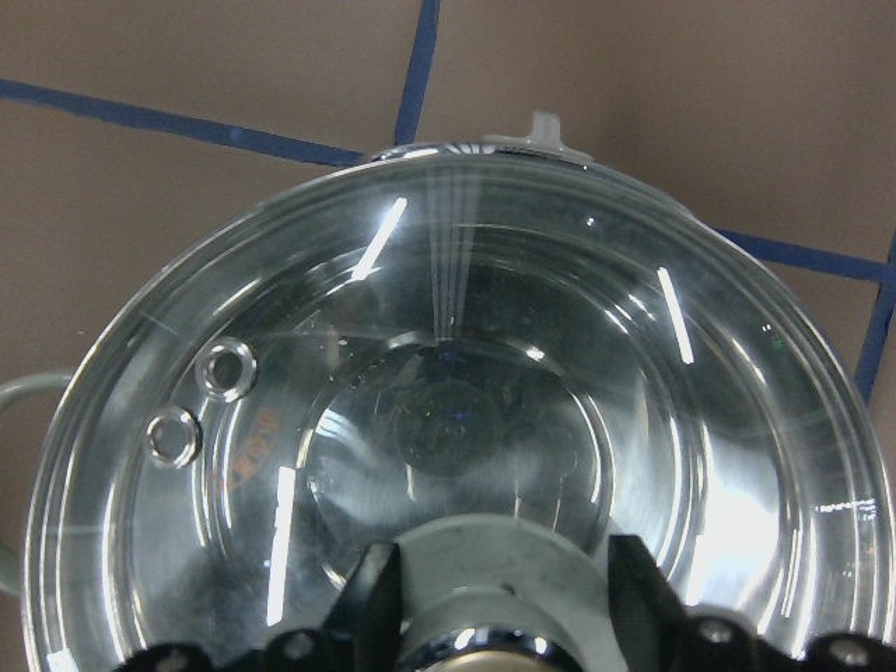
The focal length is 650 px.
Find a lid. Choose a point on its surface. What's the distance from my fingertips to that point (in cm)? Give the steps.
Where the fingertips would meet: at (499, 571), depth ≈ 16.0 cm
Lid: at (450, 329), depth ≈ 22.4 cm
Forward = object depth - fingertip depth = 22.4 - 16.0 = 6.4 cm
Right of the fingertips ≈ -1.2 cm
Down from the fingertips ≈ -6.1 cm
Straight-line distance = √(forward² + right² + down²) = √(6.4² + (-1.2)² + (-6.1)²) = 8.9 cm
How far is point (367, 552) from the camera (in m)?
0.147
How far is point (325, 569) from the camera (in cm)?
22.8
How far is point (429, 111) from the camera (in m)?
0.305
